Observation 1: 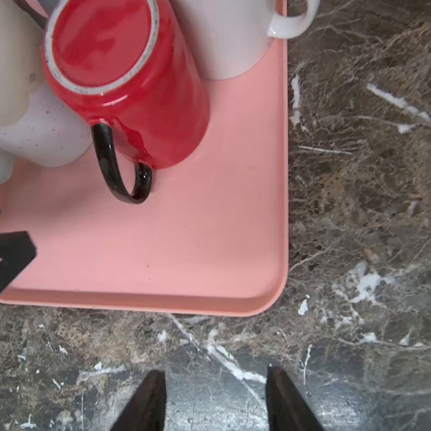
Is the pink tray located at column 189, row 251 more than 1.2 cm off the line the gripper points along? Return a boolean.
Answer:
true
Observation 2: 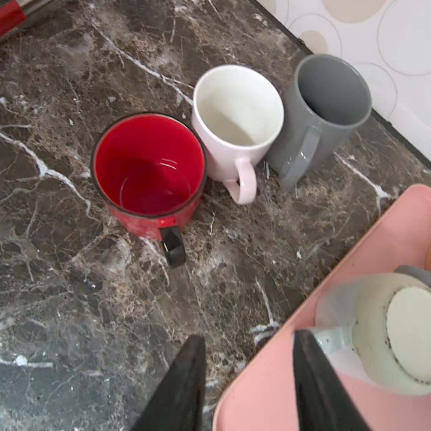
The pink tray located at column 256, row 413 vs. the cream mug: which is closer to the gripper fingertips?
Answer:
the cream mug
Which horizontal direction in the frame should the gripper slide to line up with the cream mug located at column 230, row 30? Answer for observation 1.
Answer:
right
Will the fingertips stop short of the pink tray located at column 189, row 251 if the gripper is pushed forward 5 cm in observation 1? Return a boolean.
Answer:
true
